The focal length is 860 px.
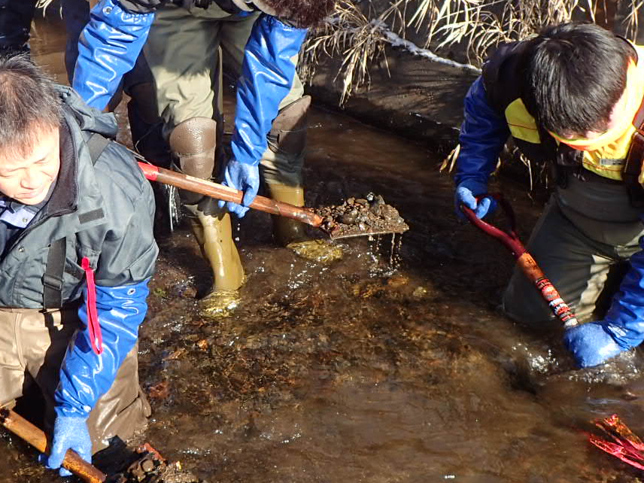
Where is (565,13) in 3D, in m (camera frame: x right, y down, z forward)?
(1.22, -1.18, 4.66)

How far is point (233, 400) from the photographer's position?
3589 mm

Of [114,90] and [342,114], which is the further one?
[342,114]

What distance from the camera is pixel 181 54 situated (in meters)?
3.84

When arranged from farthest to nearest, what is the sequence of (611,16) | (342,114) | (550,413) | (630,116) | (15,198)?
(342,114)
(611,16)
(550,413)
(630,116)
(15,198)

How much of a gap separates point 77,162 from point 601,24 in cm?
320

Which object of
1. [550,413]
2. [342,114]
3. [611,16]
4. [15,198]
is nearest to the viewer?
[15,198]

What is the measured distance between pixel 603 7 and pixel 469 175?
4.69ft

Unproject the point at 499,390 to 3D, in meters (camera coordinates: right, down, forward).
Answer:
(0.72, 0.61, 3.78)

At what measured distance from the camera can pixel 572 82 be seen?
285 cm

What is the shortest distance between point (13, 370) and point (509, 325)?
224 cm

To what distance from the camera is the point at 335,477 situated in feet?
10.7

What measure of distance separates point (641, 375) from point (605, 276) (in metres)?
0.43

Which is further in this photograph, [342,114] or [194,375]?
[342,114]

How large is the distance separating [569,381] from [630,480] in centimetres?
56

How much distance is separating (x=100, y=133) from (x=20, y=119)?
48 cm

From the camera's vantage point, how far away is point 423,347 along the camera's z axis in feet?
13.0

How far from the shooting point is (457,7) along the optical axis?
5.26 m

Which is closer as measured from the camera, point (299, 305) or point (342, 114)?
point (299, 305)

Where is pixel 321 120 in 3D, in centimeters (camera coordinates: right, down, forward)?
(-1, -80, 578)

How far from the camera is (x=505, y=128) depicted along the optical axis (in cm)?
390

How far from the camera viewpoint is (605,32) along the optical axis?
9.71ft

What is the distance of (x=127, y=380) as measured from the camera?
3184mm
